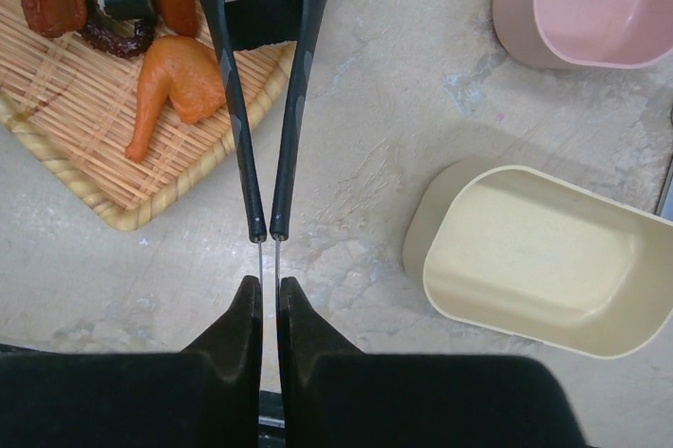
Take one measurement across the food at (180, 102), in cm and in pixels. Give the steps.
True size ≈ 4.2 cm
Edges: (137, 95), (217, 109)
Size in pixels = √((217 - 137)² + (109 - 95)²) = 81 px
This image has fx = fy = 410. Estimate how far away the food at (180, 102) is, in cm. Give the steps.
Depth = focal length · true size / size in pixels = 410 · 4.2 / 81 = 21.3 cm
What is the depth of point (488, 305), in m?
0.306
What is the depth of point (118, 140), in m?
0.228
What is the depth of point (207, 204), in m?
0.265
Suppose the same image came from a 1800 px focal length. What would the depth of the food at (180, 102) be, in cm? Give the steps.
Depth = focal length · true size / size in pixels = 1800 · 4.2 / 81 = 93.3 cm
